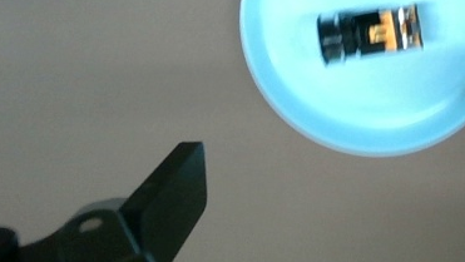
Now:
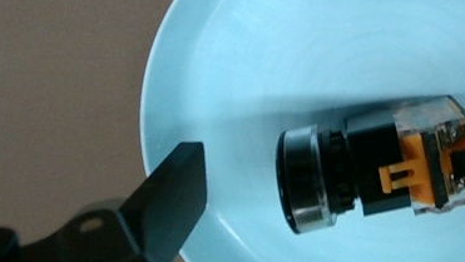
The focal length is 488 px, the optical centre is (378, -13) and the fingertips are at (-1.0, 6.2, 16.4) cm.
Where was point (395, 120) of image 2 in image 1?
[378, 7]
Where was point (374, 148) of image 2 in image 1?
[367, 21]
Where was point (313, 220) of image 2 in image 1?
[335, 57]
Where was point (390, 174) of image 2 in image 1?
[375, 32]
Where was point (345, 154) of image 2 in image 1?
[352, 25]
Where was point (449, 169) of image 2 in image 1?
[405, 32]
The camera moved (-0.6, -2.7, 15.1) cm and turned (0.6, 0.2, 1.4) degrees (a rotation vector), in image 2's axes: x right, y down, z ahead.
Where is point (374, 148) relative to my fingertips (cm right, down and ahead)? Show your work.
Match in image 1: (367, 21)
Lens distortion: small
Corrected for the turn = (367, 21) rotated by (-0.6, -0.2, -1.4) degrees = (366, 26)
Disparity in y = 26 - 148 = -122 px
Pixels from centre = 26 - (-13) = 39 px
Depth = (focal length · move down - pixels from centre · move ahead) / disparity = (488 · (-2.7) - 39 · 15.1) / (-122) = (-1317.6 - 588.9) / (-122) = -1906.5 / (-122) = 15.6 cm
Right of the camera = (x - centre x) · depth / focal length = (374 - 378) · 15.6 / 488 = -0.1 cm
Down from the camera = (y - centre y) · depth / focal length = (148 - (-13)) · 15.6 / 488 = 5.1 cm
From the fingertips = (right, down, depth) - fingertips = (-0.1, 5.1, 15.6) - (-1.0, 6.2, 16.4) = (0.9, -1.1, -0.8) cm
If I closed now, would that point be between the fingertips? maybe
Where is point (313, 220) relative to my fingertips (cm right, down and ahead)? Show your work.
Match in image 1: (335, 57)
Lens distortion: small
Corrected for the turn = (335, 57) rotated by (-0.6, -0.2, -1.4) degrees = (335, 63)
Disparity in y = 63 - 220 = -157 px
Pixels from centre = 63 - (-13) = 76 px
Depth = (focal length · move down - pixels from centre · move ahead) / disparity = (488 · (-2.7) - 76 · 15.1) / (-157) = (-1317.6 - 1147.6) / (-157) = -2465.2 / (-157) = 15.7 cm
Right of the camera = (x - centre x) · depth / focal length = (313 - 378) · 15.7 / 488 = -2.1 cm
Down from the camera = (y - centre y) · depth / focal length = (220 - (-13)) · 15.7 / 488 = 7.5 cm
From the fingertips = (right, down, depth) - fingertips = (-2.1, 7.5, 15.7) - (-1.0, 6.2, 16.4) = (-1.1, 1.3, -0.7) cm
If I closed now, would that point be between the fingertips? maybe
